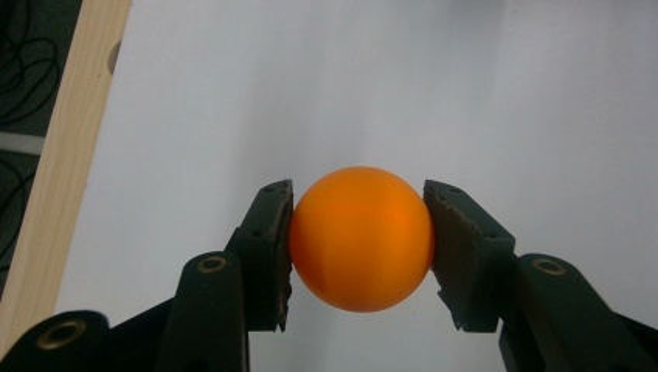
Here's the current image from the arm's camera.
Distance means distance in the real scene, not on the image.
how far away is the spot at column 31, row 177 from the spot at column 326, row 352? Somewhere around 146.0cm.
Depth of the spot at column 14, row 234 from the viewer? Approximately 120.4cm.
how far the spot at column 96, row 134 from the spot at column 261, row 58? Roughly 21.2cm.
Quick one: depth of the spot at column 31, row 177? The camera is 122.5cm from the spot at column 31, row 177.
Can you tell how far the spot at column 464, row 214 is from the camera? Somewhere near 7.1cm.
